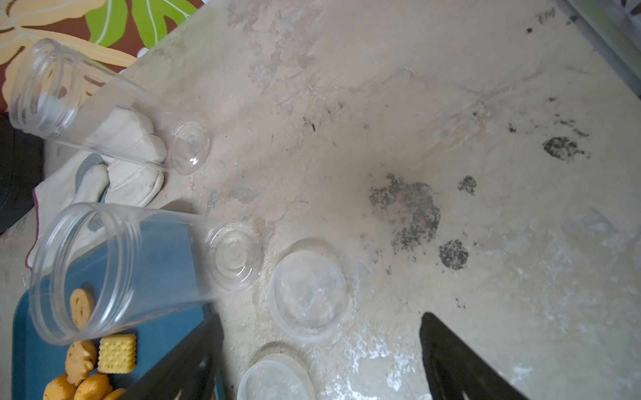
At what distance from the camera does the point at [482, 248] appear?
15.6cm from the camera.
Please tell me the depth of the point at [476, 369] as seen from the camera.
Around 6.6cm.
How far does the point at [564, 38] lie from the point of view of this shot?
The depth is 16.0cm.
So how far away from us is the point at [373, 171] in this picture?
18.9cm or so.
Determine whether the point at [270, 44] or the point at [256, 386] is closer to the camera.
That's the point at [256, 386].
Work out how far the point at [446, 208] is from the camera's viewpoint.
Estimated at 16.7cm.
